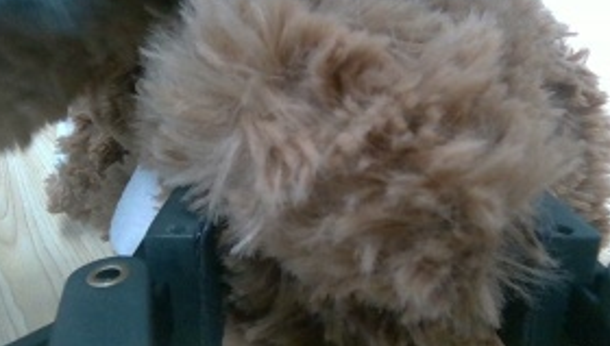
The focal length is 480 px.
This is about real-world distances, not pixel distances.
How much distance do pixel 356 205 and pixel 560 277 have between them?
3.5 cm

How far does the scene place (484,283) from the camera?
70mm

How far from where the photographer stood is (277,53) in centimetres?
7.2

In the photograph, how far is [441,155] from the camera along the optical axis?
65 millimetres

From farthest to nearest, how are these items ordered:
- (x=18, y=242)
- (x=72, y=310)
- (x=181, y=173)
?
(x=18, y=242), (x=181, y=173), (x=72, y=310)

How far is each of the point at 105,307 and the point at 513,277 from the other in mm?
58

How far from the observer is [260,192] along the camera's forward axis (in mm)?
69

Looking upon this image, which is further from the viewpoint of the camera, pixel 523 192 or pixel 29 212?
pixel 29 212

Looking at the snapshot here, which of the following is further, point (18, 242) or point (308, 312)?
point (18, 242)

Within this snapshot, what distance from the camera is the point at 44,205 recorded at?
11.86 inches

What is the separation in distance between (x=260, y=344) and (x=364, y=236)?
3.0 cm

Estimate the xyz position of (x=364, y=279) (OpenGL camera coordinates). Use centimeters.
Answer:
(0.8, -1.5, -6.7)

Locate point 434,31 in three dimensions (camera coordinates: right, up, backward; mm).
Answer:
(20, 22, -73)

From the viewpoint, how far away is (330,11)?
0.074 m

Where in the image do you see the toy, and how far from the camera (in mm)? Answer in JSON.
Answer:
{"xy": [371, 120], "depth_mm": 66}

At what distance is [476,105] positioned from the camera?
2.68 inches

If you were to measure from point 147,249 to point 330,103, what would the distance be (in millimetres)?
35

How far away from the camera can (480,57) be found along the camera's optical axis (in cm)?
7.0
